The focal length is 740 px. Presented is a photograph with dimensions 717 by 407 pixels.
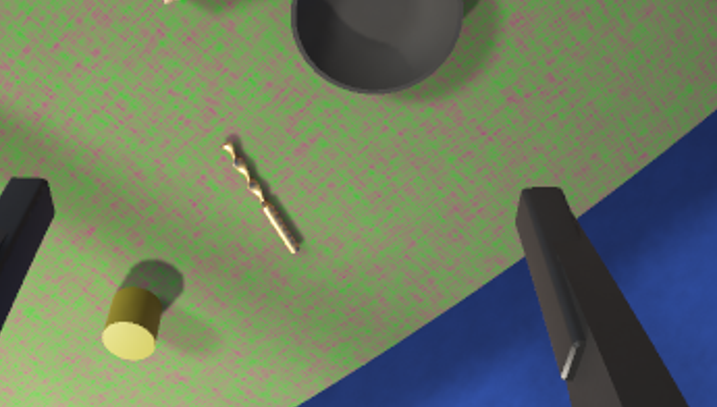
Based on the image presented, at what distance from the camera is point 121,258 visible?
519mm

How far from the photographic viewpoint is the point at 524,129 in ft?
1.587

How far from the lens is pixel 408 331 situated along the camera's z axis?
0.578 metres

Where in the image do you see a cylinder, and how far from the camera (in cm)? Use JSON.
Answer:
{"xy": [131, 322], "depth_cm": 50.4}

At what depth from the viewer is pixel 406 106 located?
0.467m

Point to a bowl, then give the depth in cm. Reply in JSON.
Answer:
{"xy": [377, 13], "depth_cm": 42.6}

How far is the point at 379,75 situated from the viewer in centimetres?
43.7
